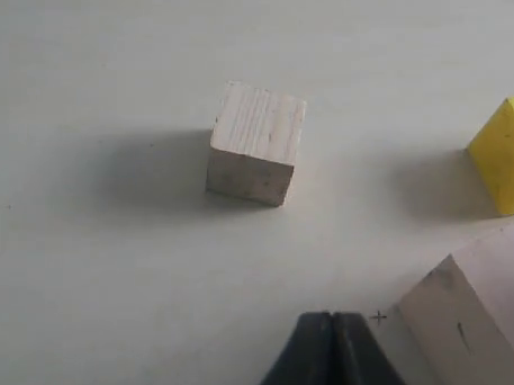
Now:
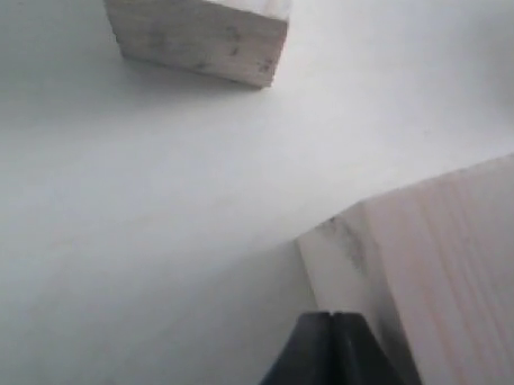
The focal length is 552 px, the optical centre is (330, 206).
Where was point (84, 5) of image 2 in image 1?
[187, 167]
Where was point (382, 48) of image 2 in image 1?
[342, 187]
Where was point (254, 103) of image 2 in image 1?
[273, 215]
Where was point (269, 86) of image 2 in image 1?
[282, 204]
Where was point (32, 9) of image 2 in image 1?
[161, 170]
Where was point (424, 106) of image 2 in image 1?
[367, 216]
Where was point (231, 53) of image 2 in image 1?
[264, 185]
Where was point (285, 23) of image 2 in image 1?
[292, 167]
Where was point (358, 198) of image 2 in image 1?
[332, 263]
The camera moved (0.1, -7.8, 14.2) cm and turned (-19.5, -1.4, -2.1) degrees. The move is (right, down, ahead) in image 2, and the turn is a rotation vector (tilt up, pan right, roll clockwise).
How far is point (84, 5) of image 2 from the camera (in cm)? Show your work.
Match in image 1: (187, 167)
Lens distortion: small
Without the rotation = (187, 167) rotated by (19.5, 1.4, 2.1) degrees = (195, -39)
Disparity in x = 195 - 84 = 111 px
Pixels from centre = 195 - 330 = -135 px
Depth = (focal length * move right - pixels from centre * move ahead) / disparity = (552 * 0.1 - (-135) * 14.2) / 111 = (55.2 - (-1917)) / 111 = 1972.2 / 111 = 17.8 cm
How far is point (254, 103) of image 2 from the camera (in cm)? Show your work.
Match in image 1: (273, 215)
Lens distortion: small
Without the rotation = (273, 215) rotated by (19.5, 1.4, 2.1) degrees = (287, 19)
Disparity in y = 19 - 103 = -84 px
Pixels from centre = 19 - 206 = -187 px
Depth = (focal length * move down - pixels from centre * move ahead) / disparity = (552 * (-7.8) - (-187) * 14.2) / (-84) = (-4305.6 - (-2655.4)) / (-84) = -1650.2 / (-84) = 19.6 cm
